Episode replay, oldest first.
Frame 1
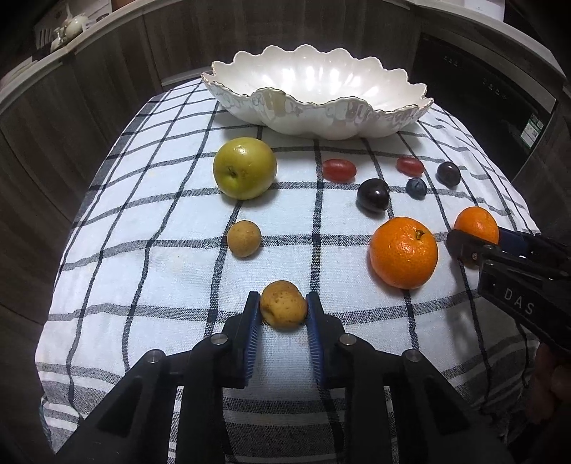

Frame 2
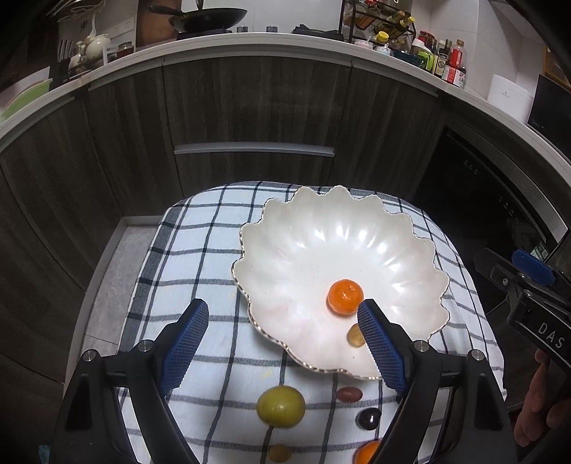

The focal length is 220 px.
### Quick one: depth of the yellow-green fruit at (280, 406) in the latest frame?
About 0.158 meters.

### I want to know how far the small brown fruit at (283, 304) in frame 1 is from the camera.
About 0.102 meters.

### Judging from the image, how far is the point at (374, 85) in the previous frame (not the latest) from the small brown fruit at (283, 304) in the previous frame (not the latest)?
About 0.348 meters.

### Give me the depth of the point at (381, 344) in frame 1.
About 0.111 meters.

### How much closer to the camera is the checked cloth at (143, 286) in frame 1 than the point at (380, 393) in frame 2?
0.067 meters.

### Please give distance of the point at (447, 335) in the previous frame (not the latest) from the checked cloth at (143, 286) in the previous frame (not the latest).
About 0.215 meters.

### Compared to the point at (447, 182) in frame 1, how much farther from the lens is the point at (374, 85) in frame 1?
About 0.080 meters.

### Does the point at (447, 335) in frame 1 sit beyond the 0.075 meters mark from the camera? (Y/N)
Y.

